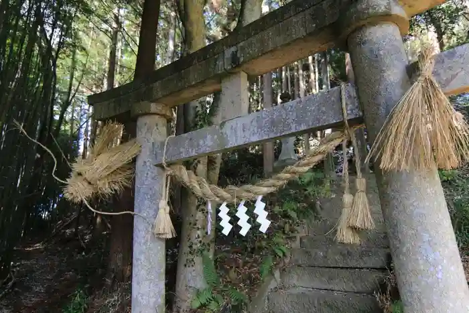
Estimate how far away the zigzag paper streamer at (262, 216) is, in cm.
176.6
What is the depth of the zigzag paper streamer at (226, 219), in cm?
191.3
